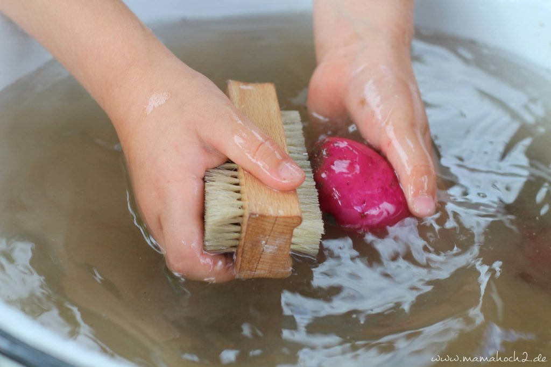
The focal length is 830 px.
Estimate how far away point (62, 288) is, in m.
0.376
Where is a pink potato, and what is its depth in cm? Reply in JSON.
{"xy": [357, 185], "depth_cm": 39.5}
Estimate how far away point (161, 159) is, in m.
0.387
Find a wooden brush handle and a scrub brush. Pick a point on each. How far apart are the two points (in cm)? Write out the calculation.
Wooden brush handle: pixel (260, 198), depth ≈ 35.2 cm
Scrub brush: pixel (261, 204), depth ≈ 34.8 cm
Offset across the image ≈ 0.3 cm
Depth offset = 35.2 - 34.8 = 0.4 cm
Distance = sqrt(offset across the image^2 + depth offset^2) = sqrt(0.3^2 + 0.4^2) = 0.5 cm
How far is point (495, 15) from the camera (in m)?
0.544
